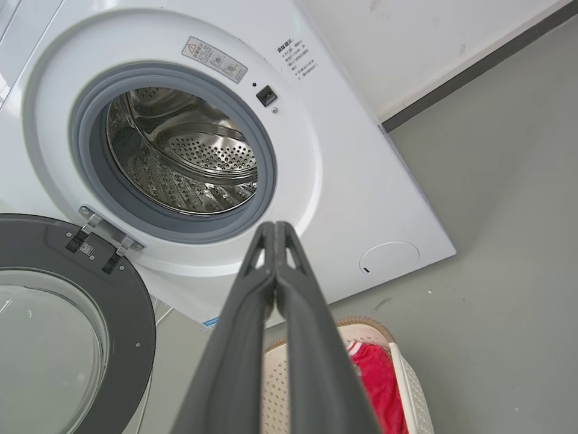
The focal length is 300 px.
> What's the spatial distance between the beige laundry basket at [399, 362] and the white washing machine at [357, 181] in centimetres?
I'd say 26.5cm.
> Which one is more distant from the lens: point [268, 183] or the beige laundry basket at [399, 362]?
Point [268, 183] is the more distant one.
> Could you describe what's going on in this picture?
A white front-loading washing machine stands with its round door wide open, showing an empty-looking metal drum. Below it is a beige basket holding something red, and a dark grey gripper reaches into the middle of the view.
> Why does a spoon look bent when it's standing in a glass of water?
Light changes direction as it passes between water and air, which is called refraction.
> What depth would a depth sensor at the camera report for the white washing machine at [357, 181] in centimetres?
Roughly 47.8cm.
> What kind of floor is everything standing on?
Everything is on a smooth, plain grey floor.
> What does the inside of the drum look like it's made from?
It seems to be made of shiny, perforated metal.
